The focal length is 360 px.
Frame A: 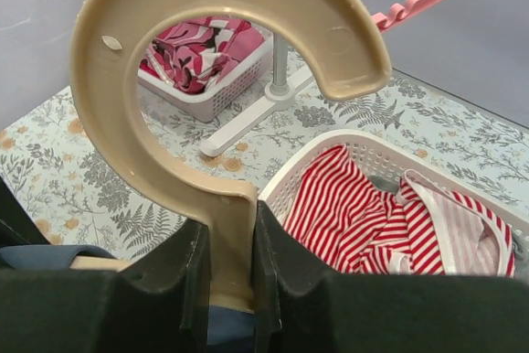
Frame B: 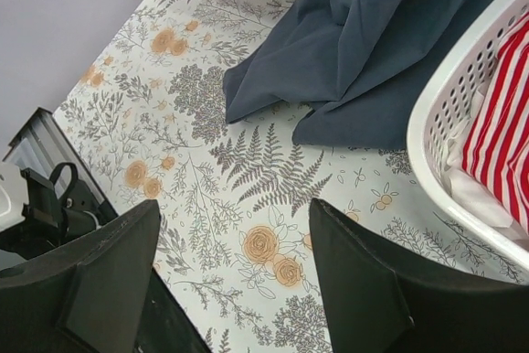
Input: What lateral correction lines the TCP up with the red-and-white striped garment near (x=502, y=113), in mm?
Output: 202 right
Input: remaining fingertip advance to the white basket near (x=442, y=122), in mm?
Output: 128
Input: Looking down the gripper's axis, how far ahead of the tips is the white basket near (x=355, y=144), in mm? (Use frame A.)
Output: 275
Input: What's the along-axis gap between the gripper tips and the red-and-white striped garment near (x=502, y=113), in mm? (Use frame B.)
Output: 121
